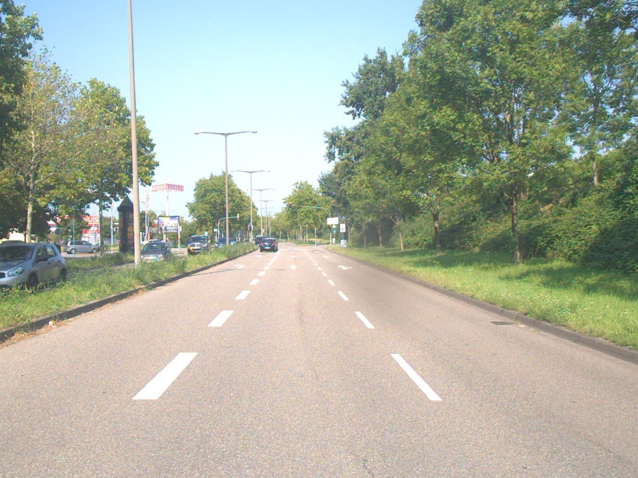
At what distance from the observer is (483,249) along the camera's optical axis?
4123cm

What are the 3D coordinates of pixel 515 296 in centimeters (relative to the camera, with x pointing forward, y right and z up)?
(1550, 436, -122)

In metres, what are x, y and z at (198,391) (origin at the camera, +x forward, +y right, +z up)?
(7.23, -1.26, -1.52)

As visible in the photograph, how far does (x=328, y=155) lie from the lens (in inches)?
3129

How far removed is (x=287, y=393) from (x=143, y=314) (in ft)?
27.2

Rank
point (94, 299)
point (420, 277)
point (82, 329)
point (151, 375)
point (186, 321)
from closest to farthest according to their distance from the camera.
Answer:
point (151, 375) < point (82, 329) < point (186, 321) < point (94, 299) < point (420, 277)

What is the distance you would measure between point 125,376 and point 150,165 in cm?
4779

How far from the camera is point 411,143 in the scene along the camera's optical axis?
2923cm

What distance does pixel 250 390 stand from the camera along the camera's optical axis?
289 inches

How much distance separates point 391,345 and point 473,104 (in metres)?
19.3

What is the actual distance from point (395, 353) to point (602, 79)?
7.82 metres

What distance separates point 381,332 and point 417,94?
17570 mm

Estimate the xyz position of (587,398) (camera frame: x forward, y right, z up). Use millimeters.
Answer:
(7147, 2731, -1556)

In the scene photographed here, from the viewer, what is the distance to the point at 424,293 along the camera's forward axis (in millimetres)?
21200

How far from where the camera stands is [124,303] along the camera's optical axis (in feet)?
55.7

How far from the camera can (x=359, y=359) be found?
9.32 m

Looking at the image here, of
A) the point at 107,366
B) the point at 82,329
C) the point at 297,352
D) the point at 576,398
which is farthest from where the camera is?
the point at 82,329

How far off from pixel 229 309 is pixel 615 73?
951 centimetres

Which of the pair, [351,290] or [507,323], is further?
[351,290]

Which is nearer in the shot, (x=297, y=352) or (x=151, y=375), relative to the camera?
(x=151, y=375)

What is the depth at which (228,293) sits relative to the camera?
2067 centimetres

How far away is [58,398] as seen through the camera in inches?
268

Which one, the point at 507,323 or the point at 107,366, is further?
the point at 507,323
